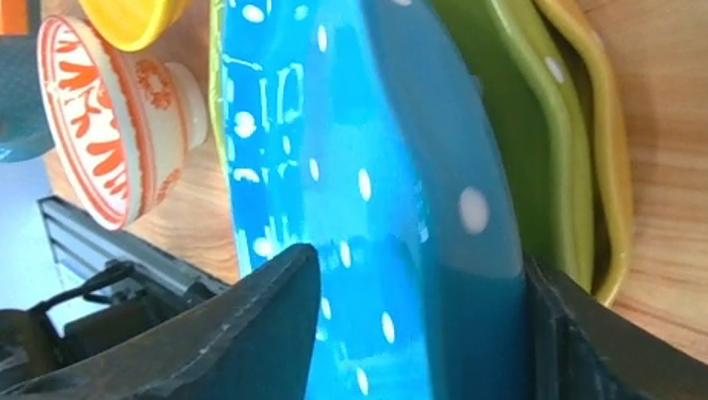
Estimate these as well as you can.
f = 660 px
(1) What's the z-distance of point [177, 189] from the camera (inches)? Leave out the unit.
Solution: 17.6
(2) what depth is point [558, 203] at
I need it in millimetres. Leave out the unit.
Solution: 149
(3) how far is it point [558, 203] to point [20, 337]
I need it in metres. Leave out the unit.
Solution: 0.409
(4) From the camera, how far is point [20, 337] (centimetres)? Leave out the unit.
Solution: 45.4
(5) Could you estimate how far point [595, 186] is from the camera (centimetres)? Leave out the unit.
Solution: 15.9
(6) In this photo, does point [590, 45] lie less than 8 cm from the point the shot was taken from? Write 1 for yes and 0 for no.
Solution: 0
